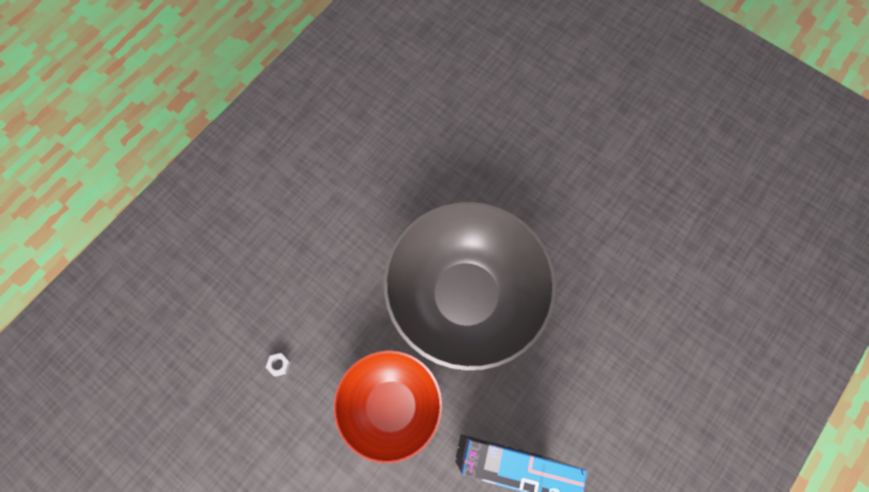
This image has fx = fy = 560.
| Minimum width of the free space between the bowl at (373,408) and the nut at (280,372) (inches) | 2.5 |
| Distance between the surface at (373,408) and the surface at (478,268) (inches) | 7.0 |
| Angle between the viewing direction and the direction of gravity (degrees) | 17 |
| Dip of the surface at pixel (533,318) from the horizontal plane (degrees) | 60 |
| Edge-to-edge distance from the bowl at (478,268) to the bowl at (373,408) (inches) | 0.3 |
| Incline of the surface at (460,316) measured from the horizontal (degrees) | 0 |
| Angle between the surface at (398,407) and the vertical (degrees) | 90 |
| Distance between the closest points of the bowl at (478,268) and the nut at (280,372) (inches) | 4.7 |
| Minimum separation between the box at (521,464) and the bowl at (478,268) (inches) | 2.2 |
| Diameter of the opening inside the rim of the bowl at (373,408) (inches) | 3.8 |
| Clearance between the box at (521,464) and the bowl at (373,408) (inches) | 0.9 |
